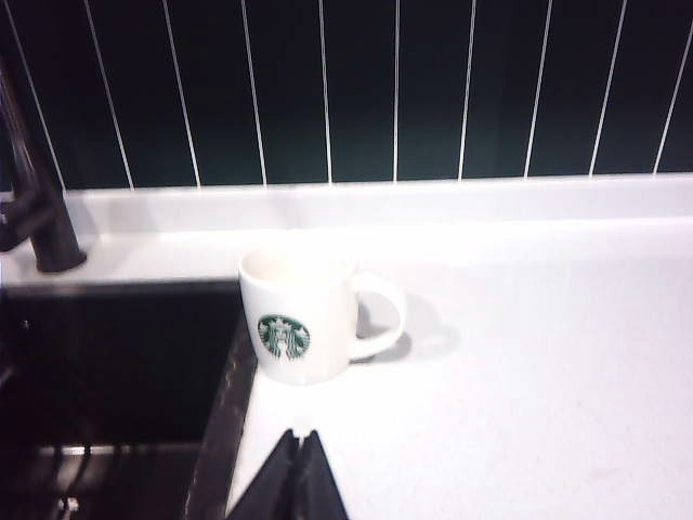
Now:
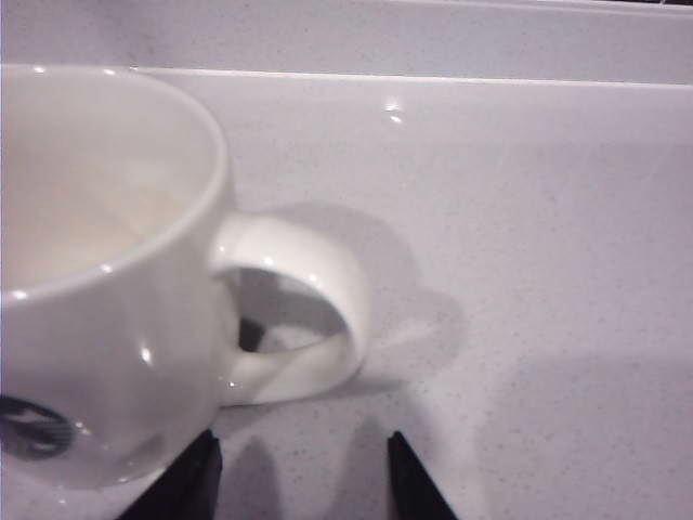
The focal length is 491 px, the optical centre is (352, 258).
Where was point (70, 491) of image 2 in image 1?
[294, 385]
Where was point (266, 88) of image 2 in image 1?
[360, 236]
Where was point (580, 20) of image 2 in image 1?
[538, 190]
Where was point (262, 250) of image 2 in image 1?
[369, 283]
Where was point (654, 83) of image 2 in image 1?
[599, 222]
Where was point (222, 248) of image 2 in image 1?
[357, 282]
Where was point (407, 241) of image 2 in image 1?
[434, 305]
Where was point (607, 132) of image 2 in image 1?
[560, 251]
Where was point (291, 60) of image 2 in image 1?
[374, 221]
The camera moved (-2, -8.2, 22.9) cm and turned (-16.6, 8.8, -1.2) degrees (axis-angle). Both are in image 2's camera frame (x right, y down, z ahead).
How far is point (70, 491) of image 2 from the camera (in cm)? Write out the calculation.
Same point in image 1: (294, 385)
Lens distortion: small
Corrected for the turn = (294, 385) rotated by (16.6, -8.8, 1.2) degrees = (217, 239)
Parallax in y = 239 - 491 = -252 px
Pixels from centre = 239 - 258 = -19 px
Depth = (focal length * move down - pixels from centre * move ahead) / parallax = (491 * (-8.2) - (-19) * 22.9) / (-252) = (-4026.2 - (-435.1)) / (-252) = -3591.1 / (-252) = 14.3 cm
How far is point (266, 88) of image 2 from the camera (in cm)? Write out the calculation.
Same point in image 1: (360, 236)
Lens distortion: small
Corrected for the turn = (360, 236) rotated by (16.6, -8.8, 1.2) degrees = (284, 85)
Parallax in x = 284 - 266 = 18 px
Pixels from centre = 284 - 352 = -68 px
Depth = (focal length * move right - pixels from centre * move ahead) / parallax = (491 * (-2) - (-68) * 22.9) / 18 = (-982 - (-1557.2)) / 18 = 575.2 / 18 = 32.0 cm
